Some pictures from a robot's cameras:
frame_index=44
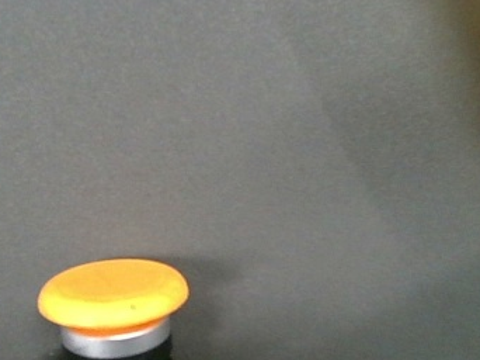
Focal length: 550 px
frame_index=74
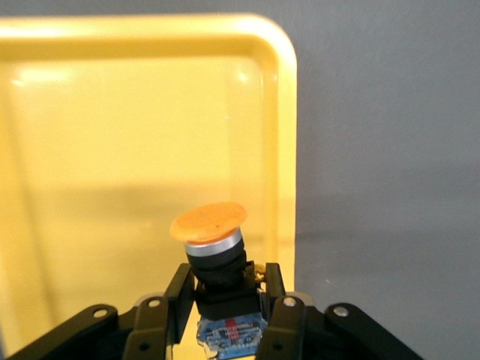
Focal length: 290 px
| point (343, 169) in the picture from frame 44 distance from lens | 162 millimetres |
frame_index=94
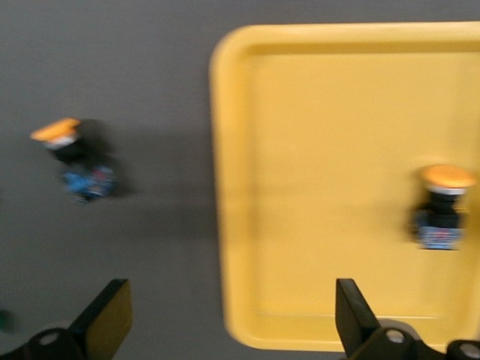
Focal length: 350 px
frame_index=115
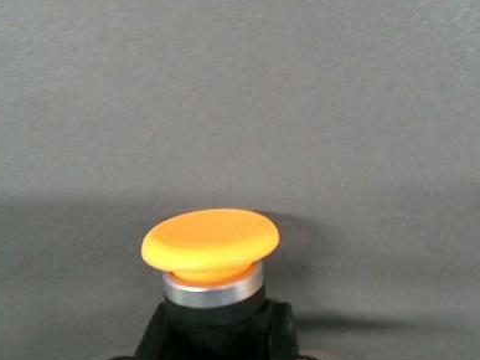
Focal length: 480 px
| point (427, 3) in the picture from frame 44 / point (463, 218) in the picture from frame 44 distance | 61 millimetres |
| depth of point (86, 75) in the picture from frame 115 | 166 millimetres |
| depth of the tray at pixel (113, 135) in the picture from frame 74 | 247 millimetres |
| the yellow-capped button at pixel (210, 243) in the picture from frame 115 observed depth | 136 millimetres |
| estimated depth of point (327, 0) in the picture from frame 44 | 156 millimetres |
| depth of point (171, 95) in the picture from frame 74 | 241 millimetres |
